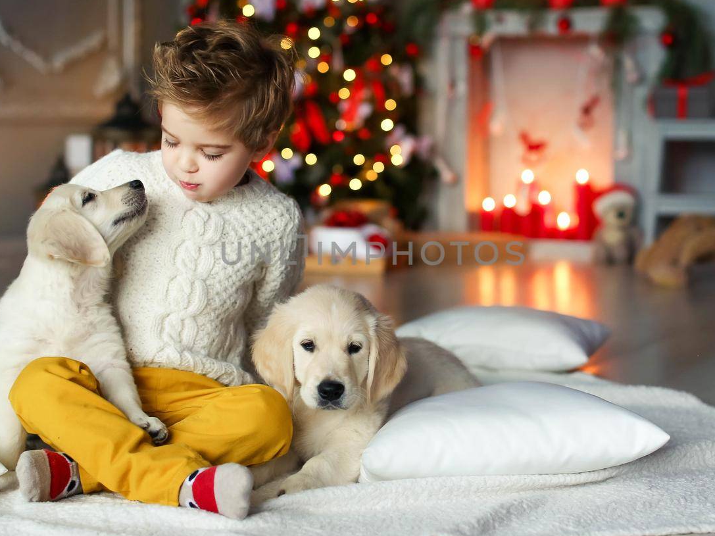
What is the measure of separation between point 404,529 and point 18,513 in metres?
0.60

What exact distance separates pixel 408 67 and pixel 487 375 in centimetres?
348

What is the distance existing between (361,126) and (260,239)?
3.78 meters

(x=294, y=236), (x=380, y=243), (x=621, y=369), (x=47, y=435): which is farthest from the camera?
(x=380, y=243)

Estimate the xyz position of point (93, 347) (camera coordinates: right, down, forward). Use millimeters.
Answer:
(-452, 136, 1911)

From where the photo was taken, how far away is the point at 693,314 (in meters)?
4.07

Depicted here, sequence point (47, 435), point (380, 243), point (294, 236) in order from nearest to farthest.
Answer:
point (47, 435) < point (294, 236) < point (380, 243)

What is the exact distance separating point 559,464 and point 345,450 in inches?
14.6

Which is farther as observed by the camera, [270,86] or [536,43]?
[536,43]

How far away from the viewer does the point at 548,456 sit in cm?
188

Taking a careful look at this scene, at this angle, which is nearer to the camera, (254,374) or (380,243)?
(254,374)

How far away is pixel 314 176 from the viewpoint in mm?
5828

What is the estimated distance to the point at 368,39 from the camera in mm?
5837

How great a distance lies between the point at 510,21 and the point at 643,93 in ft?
2.72

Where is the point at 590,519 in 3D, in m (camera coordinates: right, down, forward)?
(0.37, 0.40, 1.76)

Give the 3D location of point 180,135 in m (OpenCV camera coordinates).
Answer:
(-0.31, -0.24, 1.97)

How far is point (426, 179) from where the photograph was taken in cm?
633

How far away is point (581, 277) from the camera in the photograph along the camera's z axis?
510 cm

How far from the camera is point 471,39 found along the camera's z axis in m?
6.16

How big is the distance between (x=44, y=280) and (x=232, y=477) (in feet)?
1.64

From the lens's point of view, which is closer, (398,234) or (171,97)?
(171,97)

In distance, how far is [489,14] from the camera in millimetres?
6084

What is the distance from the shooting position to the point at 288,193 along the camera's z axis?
5.86 metres
